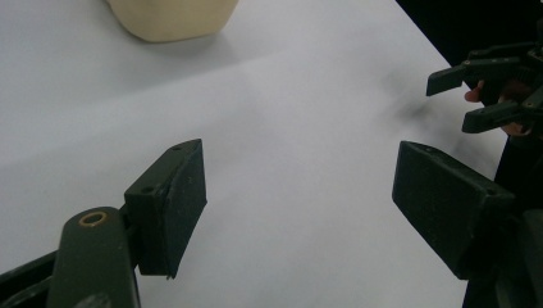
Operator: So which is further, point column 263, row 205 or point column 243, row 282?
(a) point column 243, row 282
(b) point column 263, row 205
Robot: b
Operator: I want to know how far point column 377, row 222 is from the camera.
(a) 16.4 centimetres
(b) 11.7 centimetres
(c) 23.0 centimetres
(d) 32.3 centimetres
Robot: c
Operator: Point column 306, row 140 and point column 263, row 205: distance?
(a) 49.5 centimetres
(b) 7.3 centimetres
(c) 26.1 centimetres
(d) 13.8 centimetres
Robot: b
